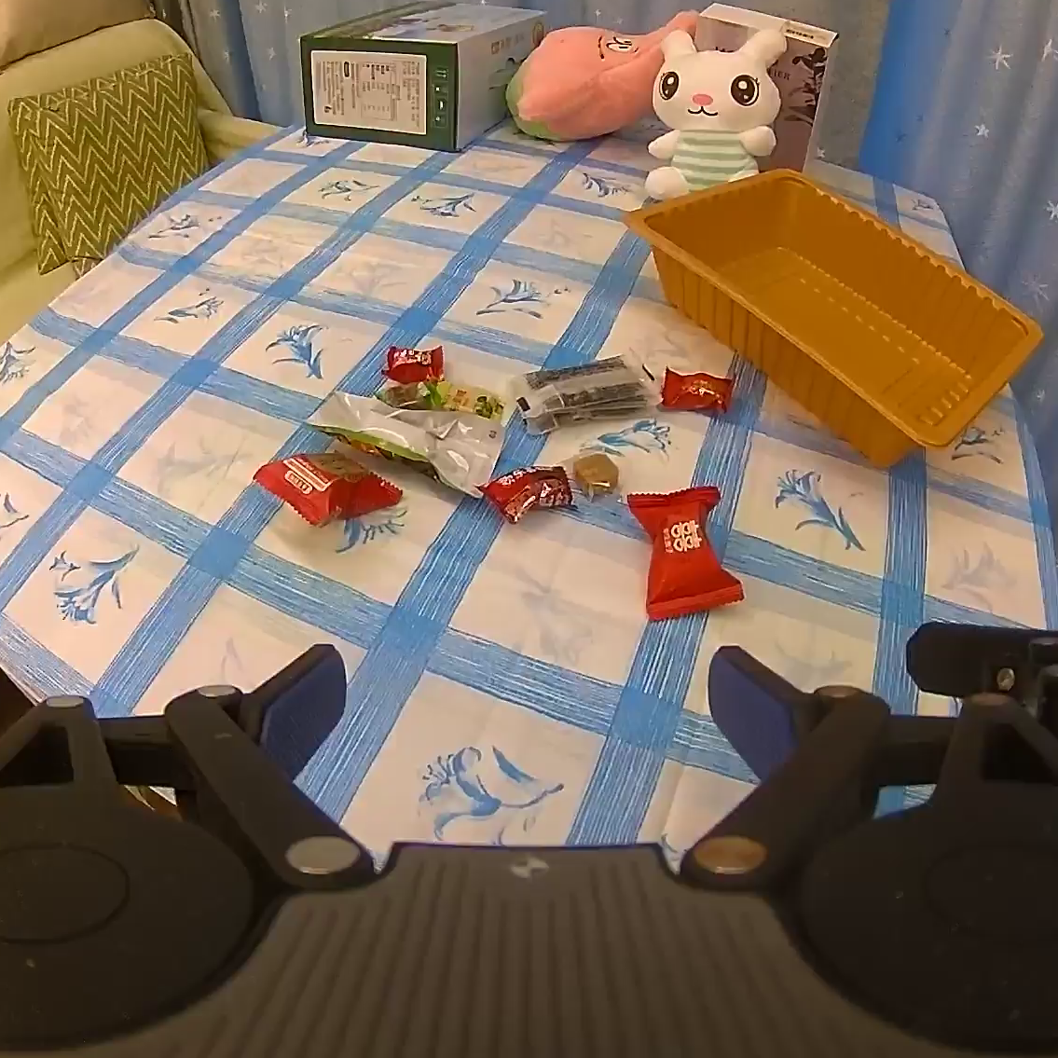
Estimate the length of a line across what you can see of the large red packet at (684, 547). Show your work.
Real span ≈ 6.3 cm
Opposite edges: (675, 491), (696, 612)
Span in the image = √((696 − 675)² + (612 − 491)²) = 123 px
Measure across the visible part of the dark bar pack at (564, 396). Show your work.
Real span ≈ 8.5 cm
Opposite edges: (518, 406), (649, 379)
Span in the image = √((649 − 518)² + (406 − 379)²) = 134 px
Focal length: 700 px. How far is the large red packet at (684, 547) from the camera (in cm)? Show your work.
Depth = focal length × real span ÷ span in the image = 700 × 6.3 ÷ 123 = 35.9 cm
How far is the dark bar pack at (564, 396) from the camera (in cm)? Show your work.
Depth = focal length × real span ÷ span in the image = 700 × 8.5 ÷ 134 = 44.4 cm
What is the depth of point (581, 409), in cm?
41.3
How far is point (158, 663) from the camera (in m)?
0.306
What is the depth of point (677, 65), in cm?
56.1
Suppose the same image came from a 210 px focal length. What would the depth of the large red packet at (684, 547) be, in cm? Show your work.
Depth = focal length × real span ÷ span in the image = 210 × 6.3 ÷ 123 = 10.8 cm
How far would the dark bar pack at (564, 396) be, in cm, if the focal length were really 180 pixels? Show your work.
Depth = focal length × real span ÷ span in the image = 180 × 8.5 ÷ 134 = 11.4 cm
